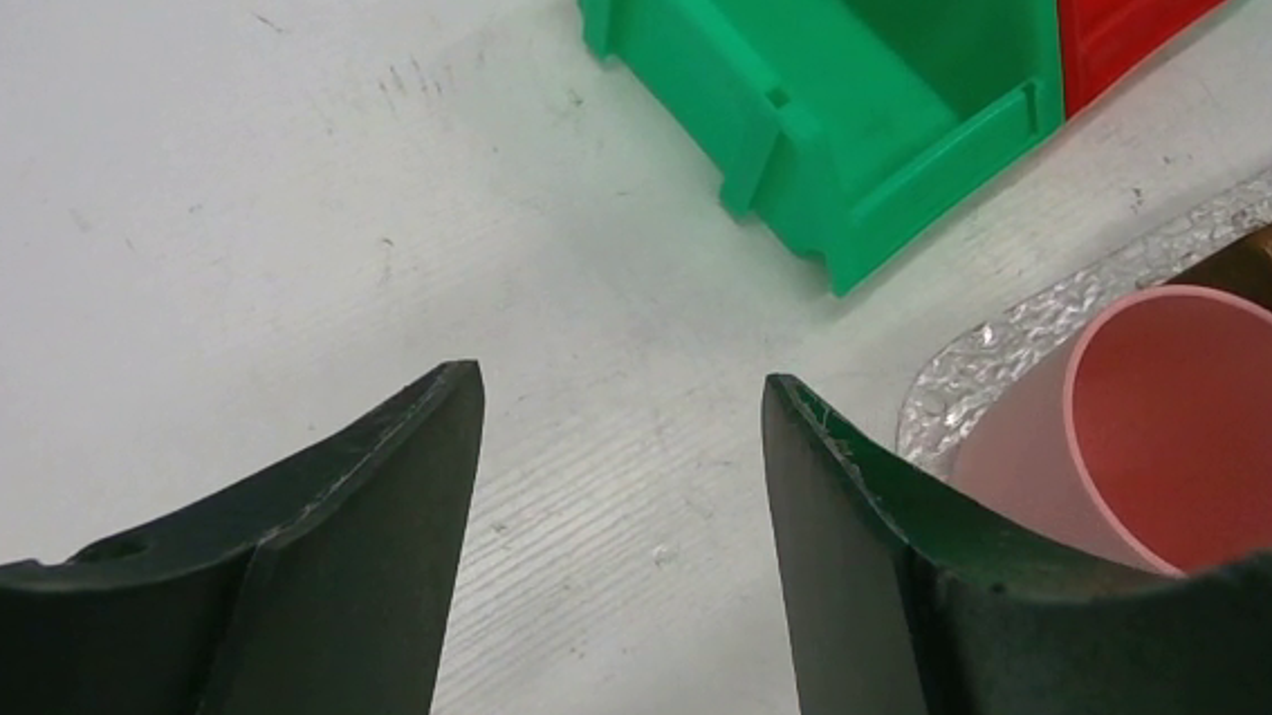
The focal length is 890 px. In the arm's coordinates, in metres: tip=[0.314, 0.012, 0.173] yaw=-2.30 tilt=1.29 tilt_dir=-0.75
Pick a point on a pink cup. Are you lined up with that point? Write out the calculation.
Pink cup: at (1187, 435)
Going straight down, the gripper lands at: (602, 527)
Error right in the picture ~ 0.176 m
Error up in the picture ~ 0.023 m
Picture right, in the arm's axes = (cos(yaw), sin(yaw)) = (cos(-2.30), sin(-2.30)) = (-0.666, -0.746)
Picture up, in the arm's axes = (-sin(yaw), cos(yaw)) = (0.746, -0.666)
Move = error right * picture right + error up * picture up = 0.176 * (-0.666, -0.746) + 0.023 * (0.746, -0.666) = (-0.100, -0.147) m
Target = tip + move = (0.314, 0.012) + (-0.100, -0.147) = (0.214, -0.135) m
Length of the move = sqrt((-0.100)**2 + (-0.147)**2) = 0.178 m
Lined up (within 0.02 m)? 0.178 >= 0.02, so no
